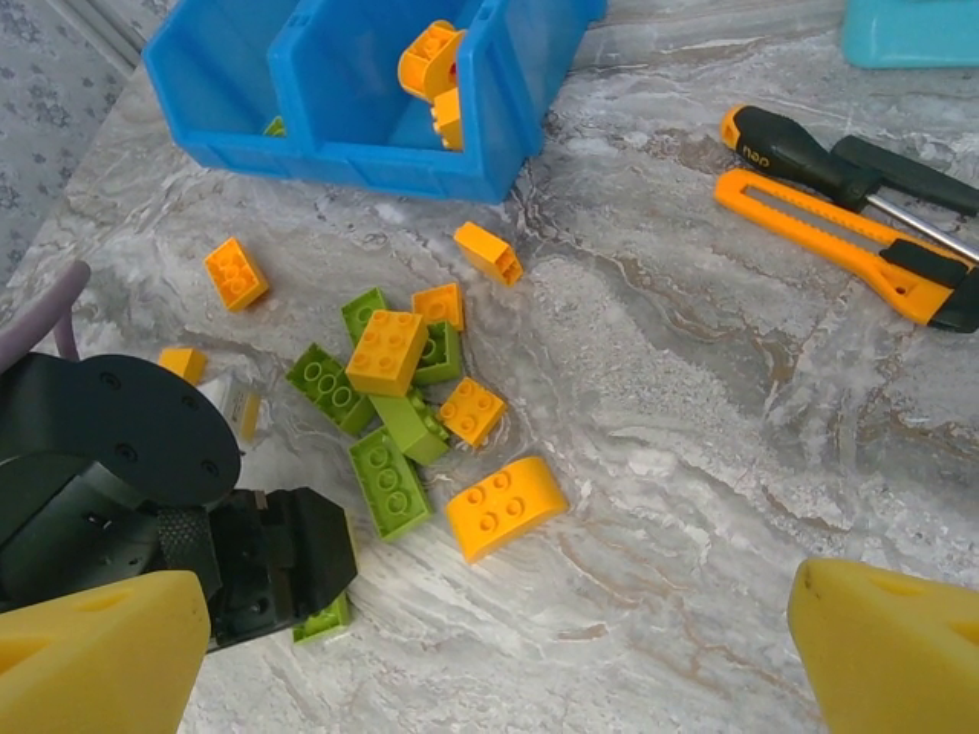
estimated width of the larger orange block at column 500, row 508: 3.4 cm
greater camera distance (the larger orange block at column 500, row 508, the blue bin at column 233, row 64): the blue bin
